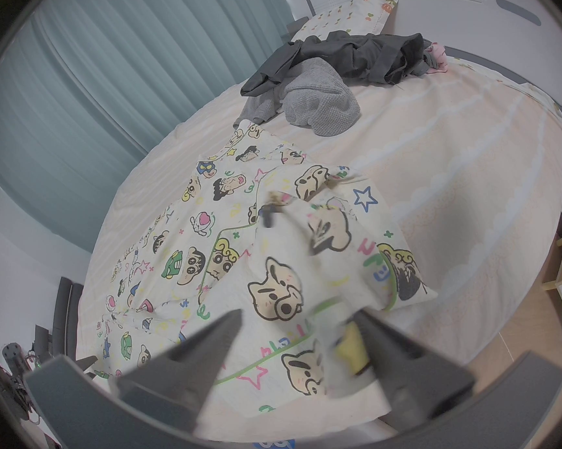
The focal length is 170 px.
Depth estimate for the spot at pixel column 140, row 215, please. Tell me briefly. 16.4 inches.
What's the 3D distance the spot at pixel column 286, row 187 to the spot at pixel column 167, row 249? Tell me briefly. Roughly 8.7 inches.
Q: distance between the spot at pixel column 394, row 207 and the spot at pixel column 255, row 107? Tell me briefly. Estimated: 14.2 inches.
